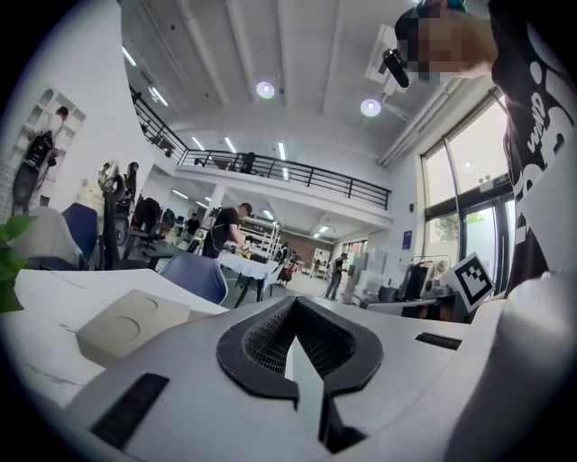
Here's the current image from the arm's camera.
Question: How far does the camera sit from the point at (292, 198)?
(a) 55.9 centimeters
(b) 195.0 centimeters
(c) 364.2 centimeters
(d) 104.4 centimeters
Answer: (c) 364.2 centimeters

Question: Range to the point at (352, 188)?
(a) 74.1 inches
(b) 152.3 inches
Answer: (b) 152.3 inches

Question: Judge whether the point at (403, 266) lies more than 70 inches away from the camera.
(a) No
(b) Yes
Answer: (b) Yes

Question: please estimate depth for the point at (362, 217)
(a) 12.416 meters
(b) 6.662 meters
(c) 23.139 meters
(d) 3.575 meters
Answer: (d) 3.575 meters

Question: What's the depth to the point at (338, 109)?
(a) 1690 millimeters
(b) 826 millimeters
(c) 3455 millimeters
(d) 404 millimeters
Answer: (c) 3455 millimeters

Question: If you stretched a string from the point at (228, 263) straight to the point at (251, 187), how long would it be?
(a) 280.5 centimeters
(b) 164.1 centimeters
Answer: (a) 280.5 centimeters

